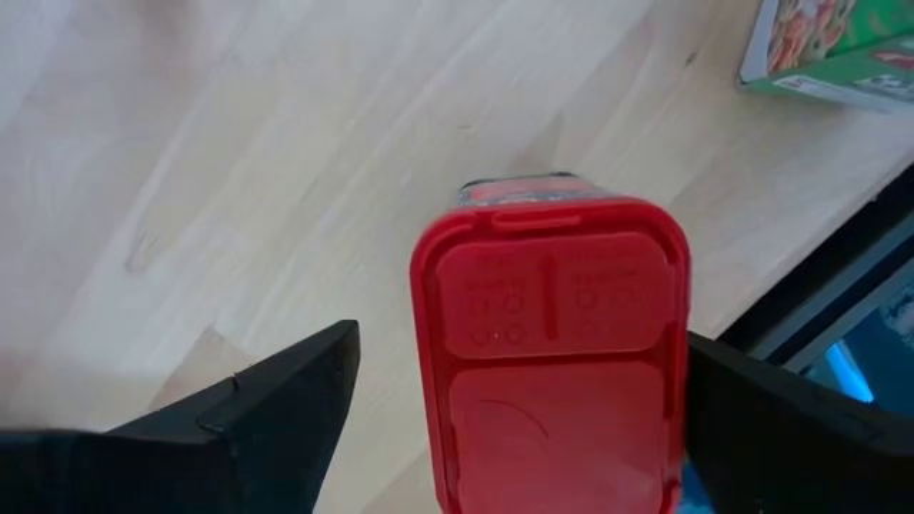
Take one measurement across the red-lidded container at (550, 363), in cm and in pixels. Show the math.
Actual size ≈ 4.7 cm
Edge pixels: (417, 343), (687, 343)
Size in pixels = 687 − 417 = 270 px
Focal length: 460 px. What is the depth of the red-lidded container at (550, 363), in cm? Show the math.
Distance from the camera = focal length × actual size ÷ size in pixels = 460 × 4.7 ÷ 270 = 8.0 cm
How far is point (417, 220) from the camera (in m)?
0.158
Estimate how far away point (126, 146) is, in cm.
15.7
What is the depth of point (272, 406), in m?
0.068
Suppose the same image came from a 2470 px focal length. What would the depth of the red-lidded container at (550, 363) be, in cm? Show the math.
Distance from the camera = focal length × actual size ÷ size in pixels = 2470 × 4.7 ÷ 270 = 43.0 cm
